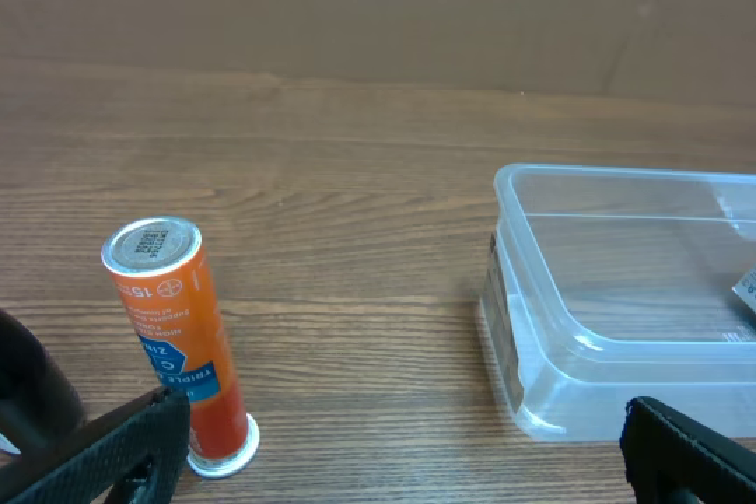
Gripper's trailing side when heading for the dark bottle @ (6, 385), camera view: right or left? right
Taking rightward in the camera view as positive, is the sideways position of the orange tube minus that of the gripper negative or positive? negative
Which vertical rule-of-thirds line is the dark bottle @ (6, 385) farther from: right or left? right
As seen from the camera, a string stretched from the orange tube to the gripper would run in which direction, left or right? right
